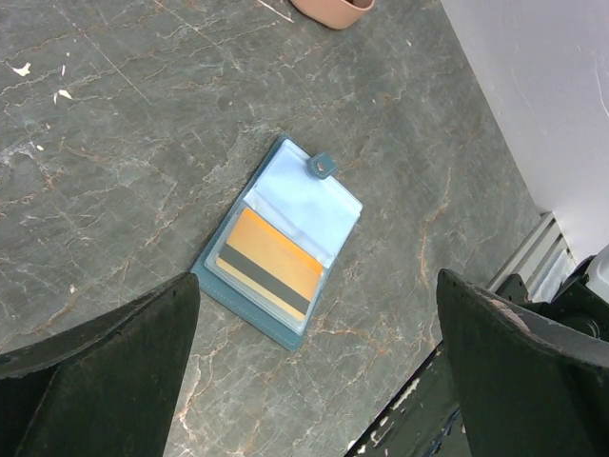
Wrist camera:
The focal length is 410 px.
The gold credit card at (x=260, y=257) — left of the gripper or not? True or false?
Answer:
True
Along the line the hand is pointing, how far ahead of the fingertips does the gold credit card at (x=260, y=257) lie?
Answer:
4.1 inches
